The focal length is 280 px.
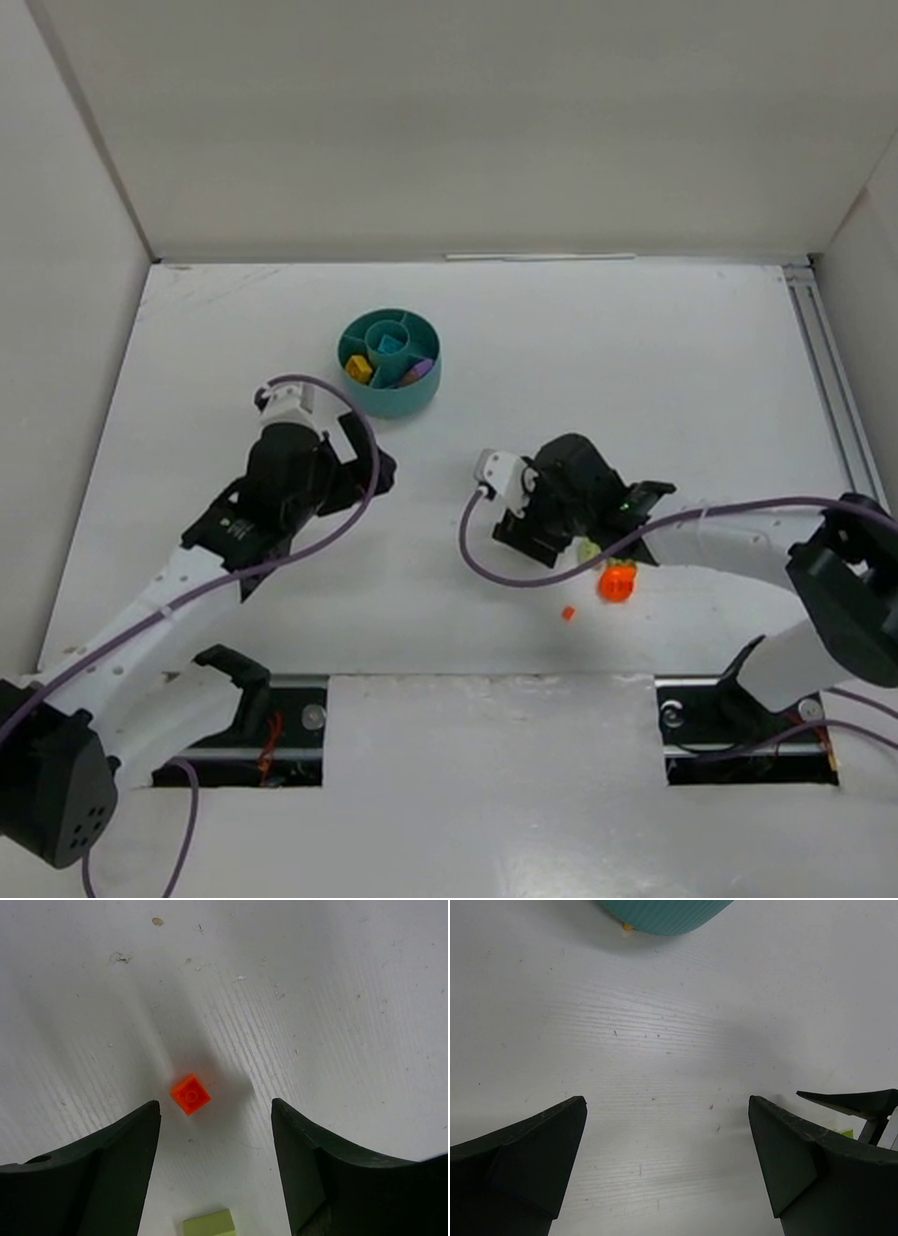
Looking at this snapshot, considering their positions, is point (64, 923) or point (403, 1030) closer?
point (64, 923)

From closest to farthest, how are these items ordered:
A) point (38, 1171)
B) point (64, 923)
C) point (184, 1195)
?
point (38, 1171), point (64, 923), point (184, 1195)

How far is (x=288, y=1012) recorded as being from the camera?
16.6 centimetres

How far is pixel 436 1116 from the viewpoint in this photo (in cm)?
20.1

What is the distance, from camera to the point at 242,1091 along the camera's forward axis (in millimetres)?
169

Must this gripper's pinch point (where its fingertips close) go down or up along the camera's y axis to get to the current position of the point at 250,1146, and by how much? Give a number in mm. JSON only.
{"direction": "down", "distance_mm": 30}

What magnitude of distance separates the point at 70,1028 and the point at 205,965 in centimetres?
7.9

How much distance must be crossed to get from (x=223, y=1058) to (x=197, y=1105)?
0.032 metres

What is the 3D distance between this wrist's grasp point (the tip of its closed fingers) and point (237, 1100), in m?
0.024

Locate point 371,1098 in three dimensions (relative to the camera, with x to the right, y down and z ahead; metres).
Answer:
(0.099, 0.019, 0.187)

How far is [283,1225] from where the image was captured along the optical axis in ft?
0.627

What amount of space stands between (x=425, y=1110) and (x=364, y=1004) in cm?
9.4

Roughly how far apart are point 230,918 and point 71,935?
8.3 cm

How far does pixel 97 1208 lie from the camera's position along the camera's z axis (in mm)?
76

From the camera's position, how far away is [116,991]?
146 mm

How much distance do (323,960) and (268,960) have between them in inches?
1.35

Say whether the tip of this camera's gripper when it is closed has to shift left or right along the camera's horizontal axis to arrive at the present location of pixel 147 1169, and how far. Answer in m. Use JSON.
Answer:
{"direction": "left", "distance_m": 0.030}

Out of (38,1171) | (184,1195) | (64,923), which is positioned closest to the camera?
(38,1171)

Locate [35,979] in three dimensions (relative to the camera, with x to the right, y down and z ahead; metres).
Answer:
(-0.096, -0.045, 0.138)

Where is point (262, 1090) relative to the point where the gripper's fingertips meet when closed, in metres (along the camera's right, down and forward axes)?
(0.028, -0.007, 0.022)

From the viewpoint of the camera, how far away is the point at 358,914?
6.43 inches

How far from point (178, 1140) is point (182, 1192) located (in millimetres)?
35

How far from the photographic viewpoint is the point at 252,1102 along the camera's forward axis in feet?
0.561

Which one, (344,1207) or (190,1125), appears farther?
(190,1125)

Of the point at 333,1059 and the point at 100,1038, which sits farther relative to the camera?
the point at 333,1059

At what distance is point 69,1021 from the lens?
144 millimetres

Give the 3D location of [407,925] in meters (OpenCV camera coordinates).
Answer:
(0.114, -0.090, 0.171)
